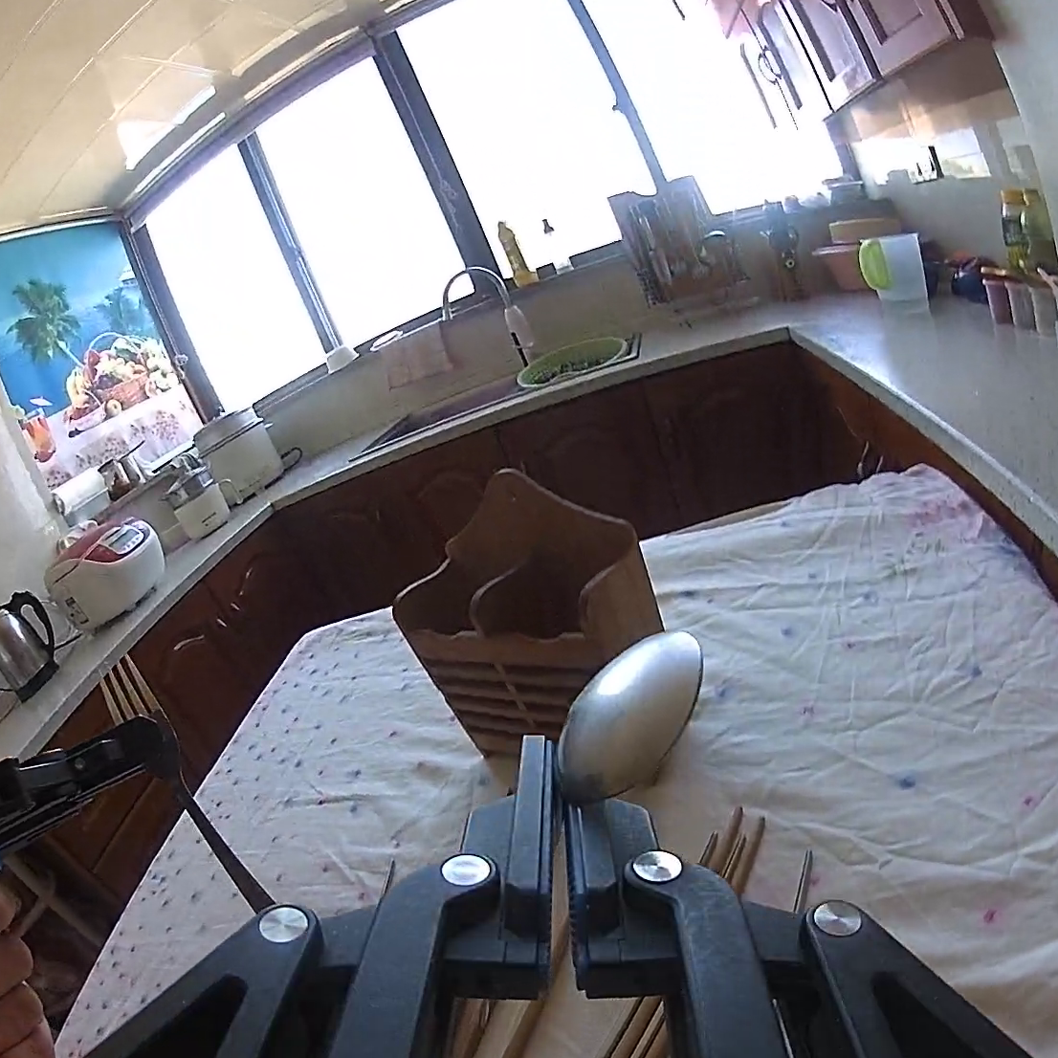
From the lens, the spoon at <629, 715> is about 4 inches away.
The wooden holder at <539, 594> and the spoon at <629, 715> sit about 10 inches from each other.
